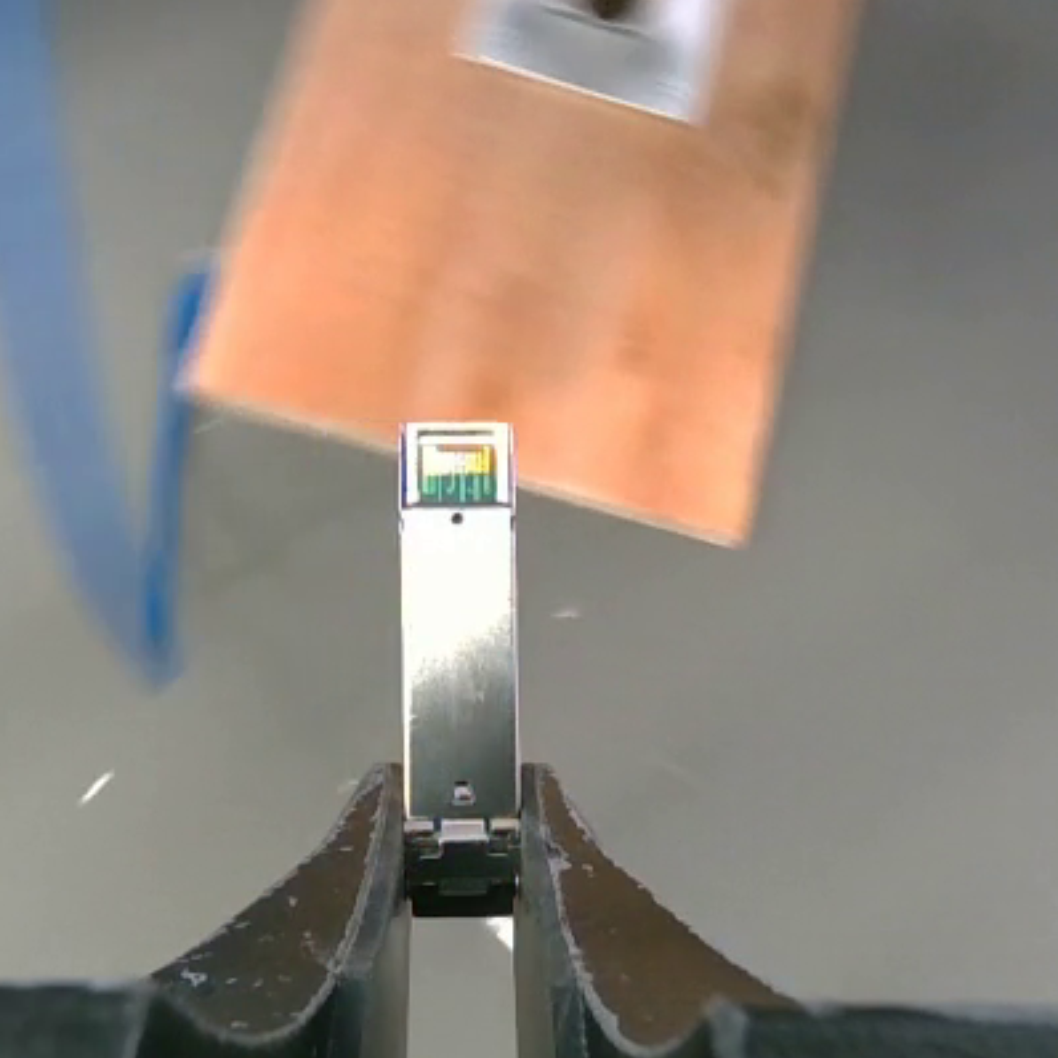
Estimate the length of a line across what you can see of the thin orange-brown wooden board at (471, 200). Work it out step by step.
Actual size ≈ 22.9 cm
Edges: (256, 153), (804, 273)
Size in pixels = sqrt((804 - 256)^2 + (273 - 153)^2) = 561 px
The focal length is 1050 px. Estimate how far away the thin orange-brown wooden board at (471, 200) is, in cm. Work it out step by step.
Depth = focal length * actual size / size in pixels = 1050 * 22.9 / 561 = 42.9 cm
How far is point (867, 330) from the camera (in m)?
0.44
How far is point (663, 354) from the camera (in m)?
0.42
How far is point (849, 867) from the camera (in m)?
0.40
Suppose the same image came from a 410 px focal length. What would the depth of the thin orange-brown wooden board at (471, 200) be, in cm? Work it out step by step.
Depth = focal length * actual size / size in pixels = 410 * 22.9 / 561 = 16.7 cm
